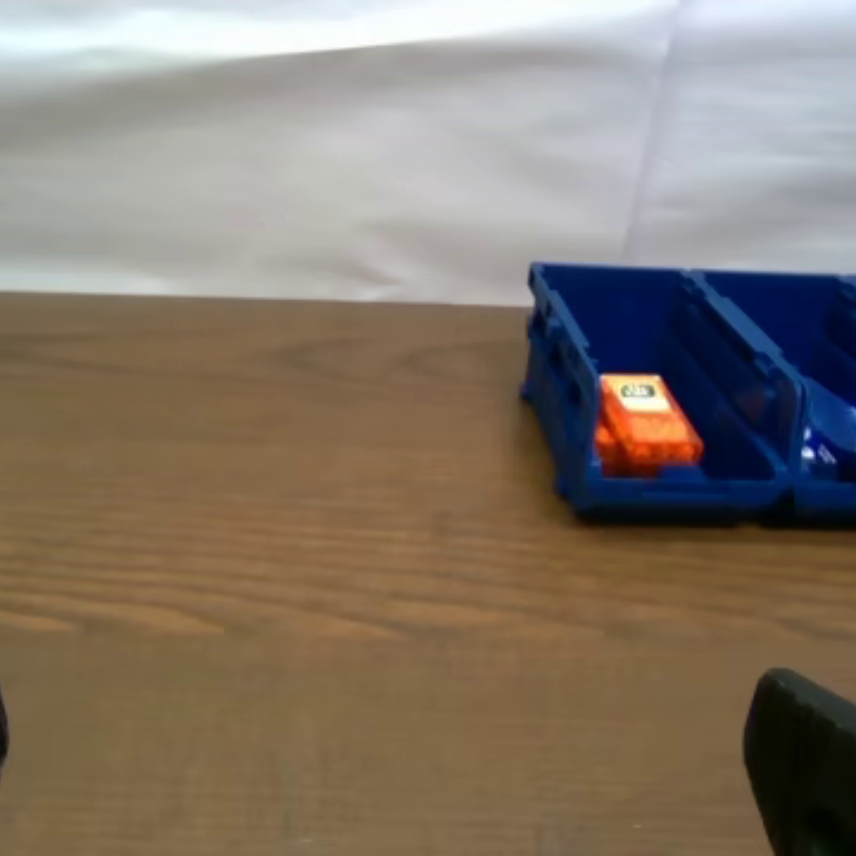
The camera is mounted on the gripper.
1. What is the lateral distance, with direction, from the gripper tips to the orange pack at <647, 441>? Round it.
Looks like 0.12 metres right.
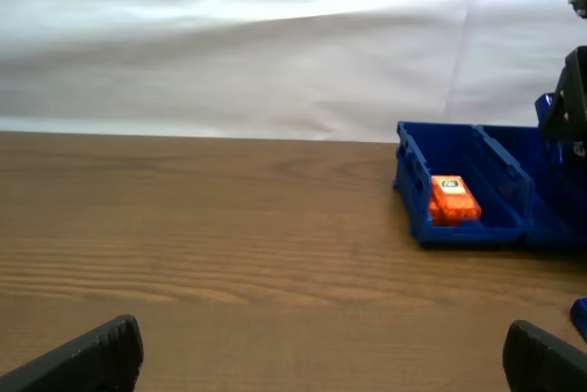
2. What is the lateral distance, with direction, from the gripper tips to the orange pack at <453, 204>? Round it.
Looks like 0.12 metres right.
